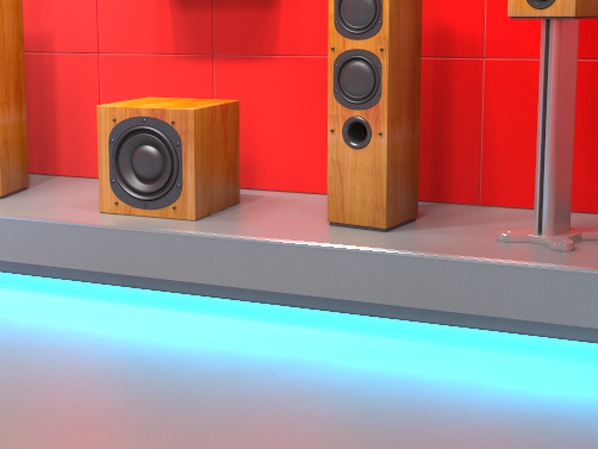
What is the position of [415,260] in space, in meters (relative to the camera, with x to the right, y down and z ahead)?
(0.32, 0.10, 2.94)

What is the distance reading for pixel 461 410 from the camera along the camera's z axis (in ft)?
8.20

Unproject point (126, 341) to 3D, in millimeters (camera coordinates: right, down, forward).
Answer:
(-484, 328, 2963)

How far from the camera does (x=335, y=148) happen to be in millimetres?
3256

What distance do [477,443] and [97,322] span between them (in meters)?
1.29

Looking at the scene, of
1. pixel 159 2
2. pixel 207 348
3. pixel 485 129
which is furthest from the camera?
pixel 159 2

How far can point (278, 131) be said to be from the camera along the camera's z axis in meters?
3.87

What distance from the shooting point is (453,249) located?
9.85ft

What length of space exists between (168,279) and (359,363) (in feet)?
2.40

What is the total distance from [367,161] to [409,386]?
2.67 feet

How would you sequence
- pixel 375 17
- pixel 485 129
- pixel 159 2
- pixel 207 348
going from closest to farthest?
pixel 207 348
pixel 375 17
pixel 485 129
pixel 159 2

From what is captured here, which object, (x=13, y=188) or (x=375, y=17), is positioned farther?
(x=13, y=188)

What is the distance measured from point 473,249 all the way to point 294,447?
38.2 inches

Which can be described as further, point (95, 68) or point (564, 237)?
point (95, 68)

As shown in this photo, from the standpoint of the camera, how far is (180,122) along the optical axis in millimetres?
3318

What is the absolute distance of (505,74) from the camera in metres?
3.54

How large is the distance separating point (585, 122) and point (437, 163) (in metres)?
0.51

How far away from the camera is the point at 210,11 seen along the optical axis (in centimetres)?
388

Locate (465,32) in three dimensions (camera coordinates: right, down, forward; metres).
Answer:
(0.55, -0.64, 3.56)

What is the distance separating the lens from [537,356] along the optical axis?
2.88 meters

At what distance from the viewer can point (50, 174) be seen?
4267mm

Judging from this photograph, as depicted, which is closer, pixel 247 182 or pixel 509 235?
pixel 509 235

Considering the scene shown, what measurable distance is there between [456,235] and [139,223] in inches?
38.7
